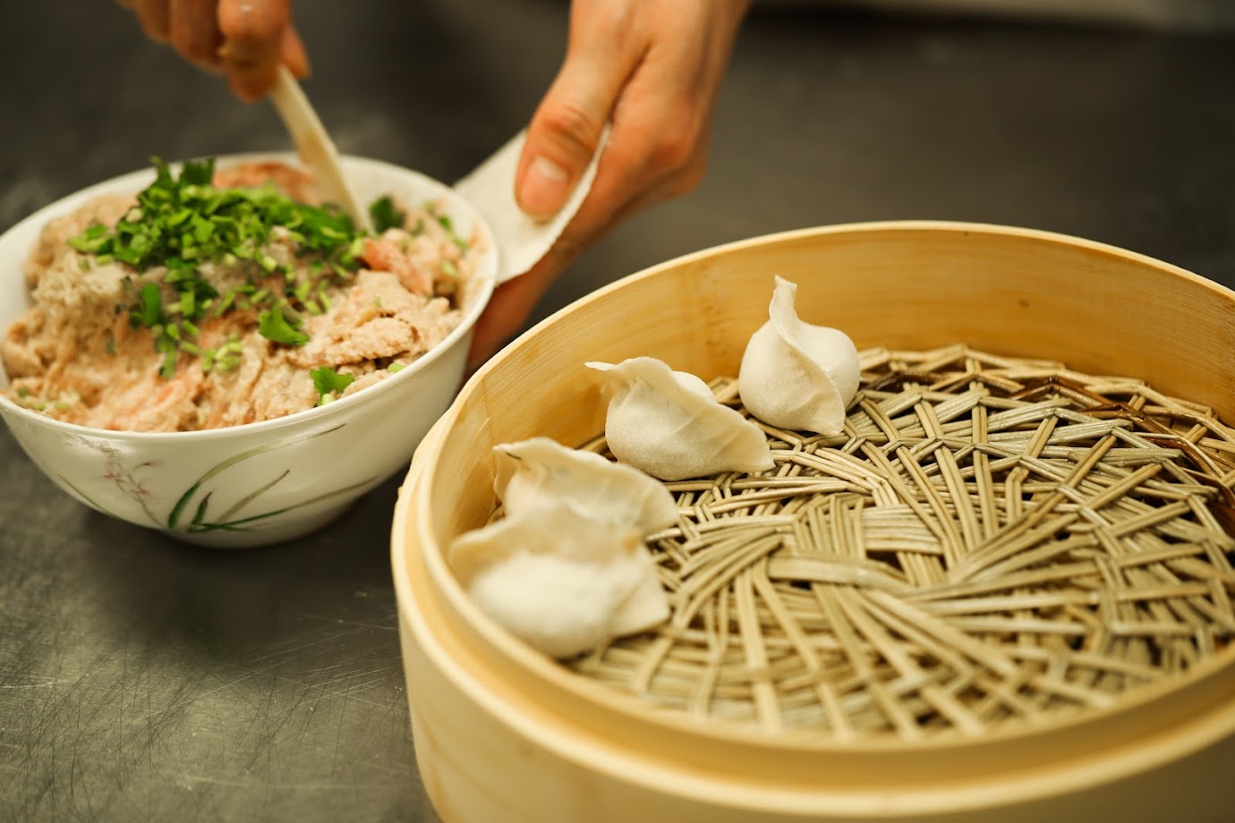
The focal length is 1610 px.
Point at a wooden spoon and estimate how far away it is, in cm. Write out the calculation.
Position in the image: (315, 145)
Opposite edges: (279, 67), (363, 228)
Size in pixels = sqrt((363 - 279)**2 + (228 - 67)**2) = 182 px
Real size ~ 7.5 cm
Depth = focal length * real size / size in pixels = 1610 * 7.5 / 182 = 66.3 cm
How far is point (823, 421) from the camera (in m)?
0.531
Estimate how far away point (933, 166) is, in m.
0.816
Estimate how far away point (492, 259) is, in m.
0.621
